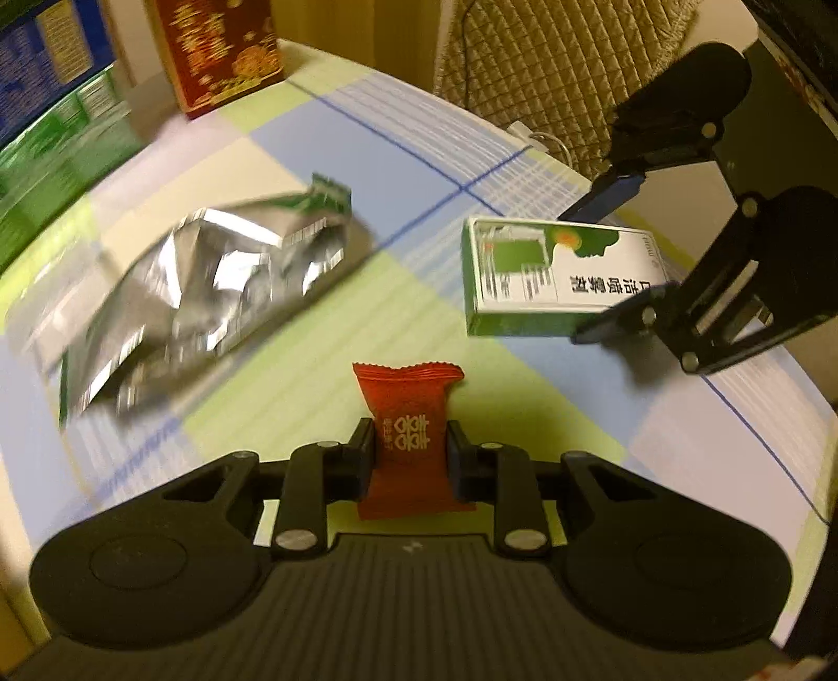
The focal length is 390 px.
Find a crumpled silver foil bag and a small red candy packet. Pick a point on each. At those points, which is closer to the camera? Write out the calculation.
Crumpled silver foil bag: pixel (209, 273), depth ≈ 16.5 cm
Small red candy packet: pixel (406, 413), depth ≈ 14.4 cm
Depths: 14.4 < 16.5
Closer: small red candy packet
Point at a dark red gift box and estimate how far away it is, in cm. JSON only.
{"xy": [220, 47], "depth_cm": 23.5}
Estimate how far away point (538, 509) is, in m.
0.068
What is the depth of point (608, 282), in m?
0.176
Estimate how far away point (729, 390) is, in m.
0.180
